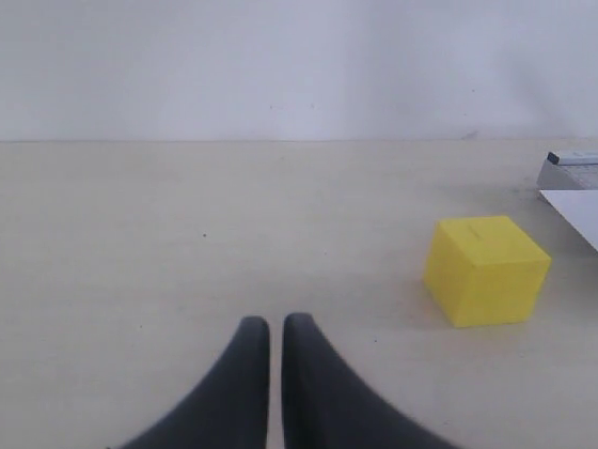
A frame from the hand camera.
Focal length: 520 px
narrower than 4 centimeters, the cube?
No.
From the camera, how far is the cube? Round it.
Looks like 36 centimeters.
